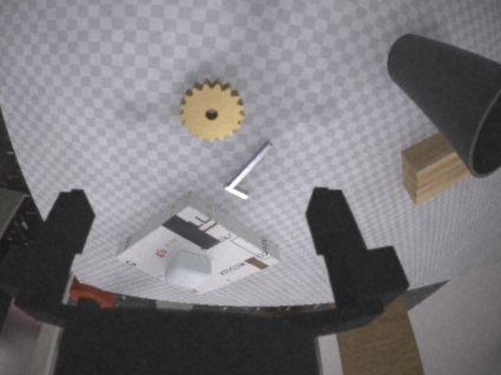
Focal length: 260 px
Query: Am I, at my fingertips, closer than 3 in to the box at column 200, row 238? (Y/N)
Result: N
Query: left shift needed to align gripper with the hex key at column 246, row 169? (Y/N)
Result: N
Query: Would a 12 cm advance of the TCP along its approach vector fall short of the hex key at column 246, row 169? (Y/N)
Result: N
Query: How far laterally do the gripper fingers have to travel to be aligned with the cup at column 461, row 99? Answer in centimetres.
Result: Something like 13.2 cm right.
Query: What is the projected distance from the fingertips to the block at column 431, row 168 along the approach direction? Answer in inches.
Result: 2.3 in ahead.
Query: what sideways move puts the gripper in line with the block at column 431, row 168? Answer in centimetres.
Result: Close to 20.9 cm right.
